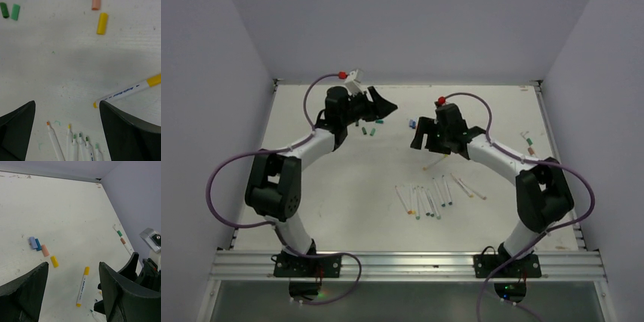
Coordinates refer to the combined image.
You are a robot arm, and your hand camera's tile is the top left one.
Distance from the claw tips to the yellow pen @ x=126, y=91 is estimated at 11 centimeters.
